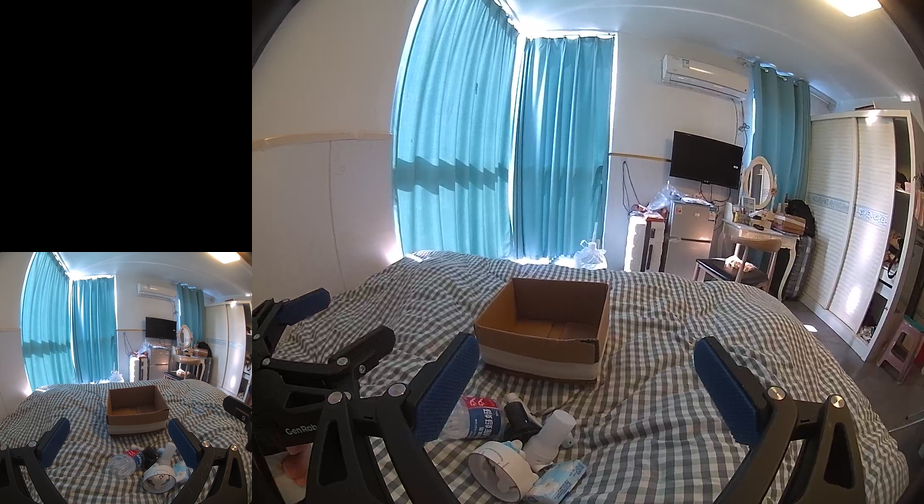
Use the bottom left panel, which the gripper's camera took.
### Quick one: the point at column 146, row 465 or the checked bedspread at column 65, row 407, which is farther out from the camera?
the checked bedspread at column 65, row 407

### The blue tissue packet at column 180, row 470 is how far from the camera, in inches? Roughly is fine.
8 inches

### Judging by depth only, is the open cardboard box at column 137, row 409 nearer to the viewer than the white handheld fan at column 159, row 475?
no

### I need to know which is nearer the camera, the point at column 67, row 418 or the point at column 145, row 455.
the point at column 145, row 455

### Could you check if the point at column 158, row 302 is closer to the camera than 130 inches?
yes

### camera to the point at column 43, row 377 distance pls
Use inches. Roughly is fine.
44 inches

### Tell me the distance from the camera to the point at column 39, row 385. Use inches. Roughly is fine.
42 inches

